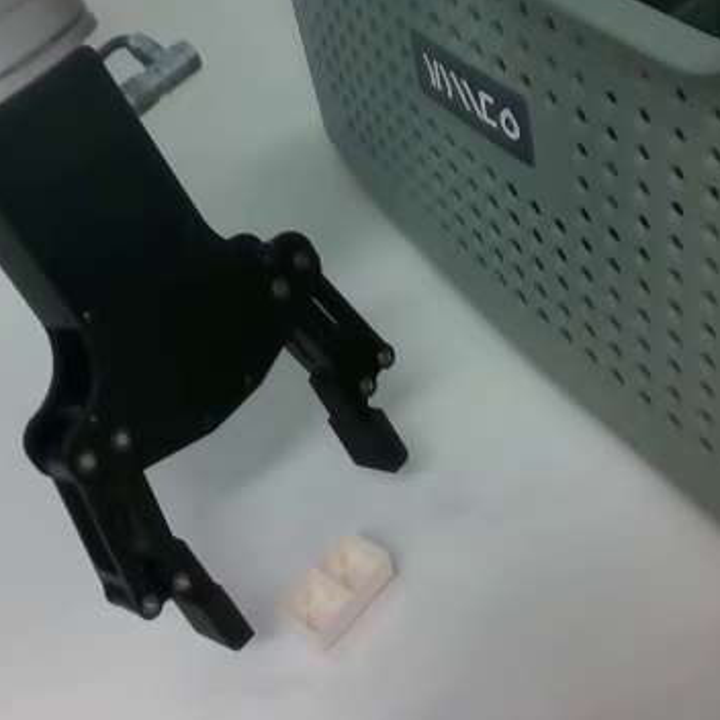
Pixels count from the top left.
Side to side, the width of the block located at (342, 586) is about 2 cm.
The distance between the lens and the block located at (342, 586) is 34 cm.
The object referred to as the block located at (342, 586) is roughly 3 cm long.
